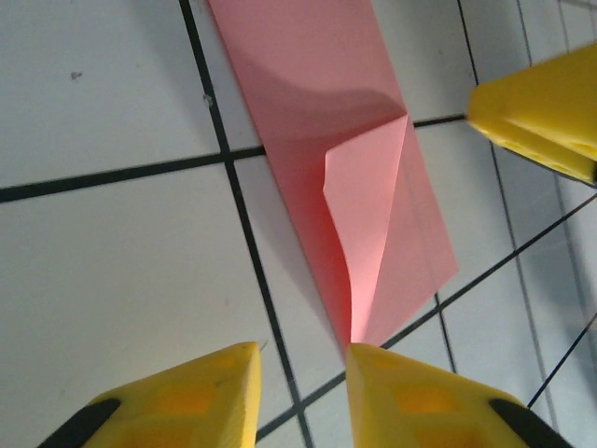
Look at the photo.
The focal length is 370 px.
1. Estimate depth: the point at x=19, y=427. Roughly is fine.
I'd say 4 inches.
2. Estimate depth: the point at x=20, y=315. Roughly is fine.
I'd say 4 inches.
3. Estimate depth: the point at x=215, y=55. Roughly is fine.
I'd say 5 inches.
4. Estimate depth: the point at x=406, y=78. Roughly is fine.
I'd say 8 inches.
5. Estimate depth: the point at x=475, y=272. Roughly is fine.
I'd say 9 inches.
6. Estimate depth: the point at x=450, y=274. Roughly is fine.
I'd say 8 inches.
